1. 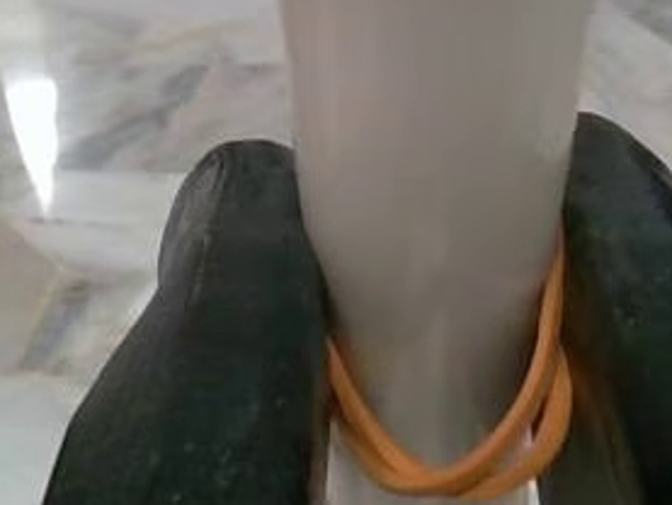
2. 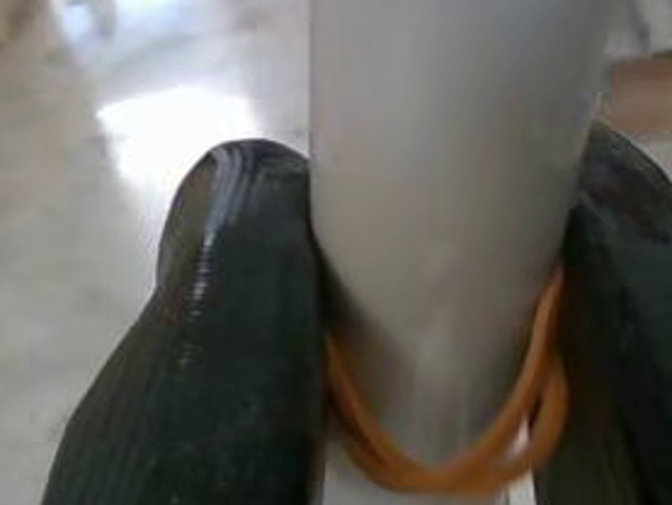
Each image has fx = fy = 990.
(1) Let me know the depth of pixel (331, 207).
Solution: about 7.4 centimetres
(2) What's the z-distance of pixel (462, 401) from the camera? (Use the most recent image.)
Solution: about 8.1 centimetres
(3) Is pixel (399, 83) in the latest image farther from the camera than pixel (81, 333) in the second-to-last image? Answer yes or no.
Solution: no
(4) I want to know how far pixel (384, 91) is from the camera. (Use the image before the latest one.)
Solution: about 6.4 centimetres
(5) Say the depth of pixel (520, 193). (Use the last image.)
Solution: about 7.0 centimetres
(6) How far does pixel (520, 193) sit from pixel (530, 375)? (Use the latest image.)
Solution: about 1.7 centimetres
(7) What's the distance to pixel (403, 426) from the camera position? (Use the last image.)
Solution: about 8.3 centimetres
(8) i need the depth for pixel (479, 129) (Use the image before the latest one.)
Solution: about 6.5 centimetres
